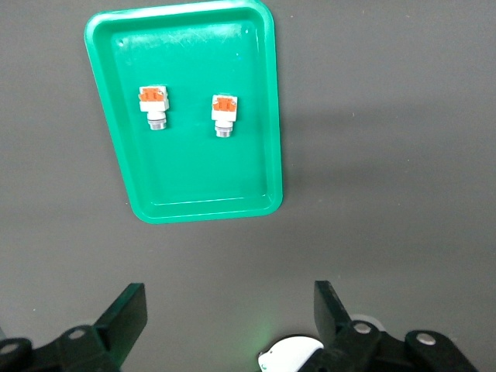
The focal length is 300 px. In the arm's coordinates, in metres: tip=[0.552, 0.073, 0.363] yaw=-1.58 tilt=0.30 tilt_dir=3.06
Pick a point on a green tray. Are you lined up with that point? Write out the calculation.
Green tray: at (200, 49)
Going straight down, the gripper lands at: (247, 142)
Offset right in the picture: about -0.066 m
Offset up in the picture: about 0.144 m
Picture right, in the arm's axes = (cos(yaw), sin(yaw)) = (cos(-1.58), sin(-1.58)) = (-0.009, -1.000)
Picture up, in the arm's axes = (-sin(yaw), cos(yaw)) = (1.000, -0.009)
Move = offset right * picture right + offset up * picture up = -0.066 * (-0.009, -1.000) + 0.144 * (1.000, -0.009) = (0.145, 0.065) m
Goal = tip + move = (0.552, 0.073) + (0.145, 0.065) = (0.697, 0.138) m
Distance to move = sqrt(0.145^2 + 0.065^2) = 0.159 m
Lined up (within 0.02 m)? 0.159 >= 0.02, so no
